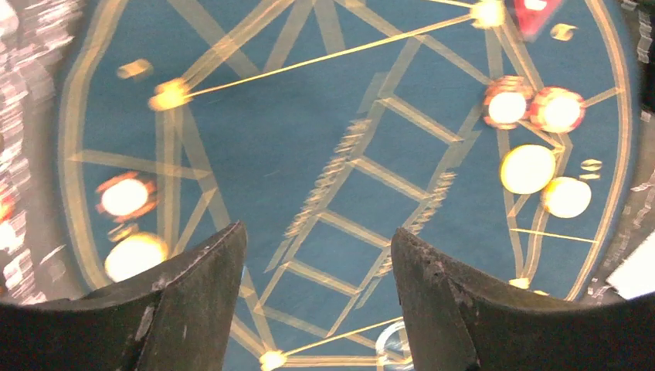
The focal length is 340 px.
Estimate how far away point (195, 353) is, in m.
0.094
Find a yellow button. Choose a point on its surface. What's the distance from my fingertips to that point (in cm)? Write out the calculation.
Where the fingertips would meet: at (316, 228), depth ≈ 14.9 cm
Yellow button: at (528, 165), depth ≈ 33.5 cm
Ahead = object depth - fingertip depth = 33.5 - 14.9 = 18.6 cm
Right of the fingertips ≈ 21.2 cm
Down from the fingertips ≈ -4.1 cm
Distance = √(ahead² + right² + down²) = √(18.6² + 21.2² + (-4.1)²) = 28.5 cm
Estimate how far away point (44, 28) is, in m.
0.256
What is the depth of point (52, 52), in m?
0.260
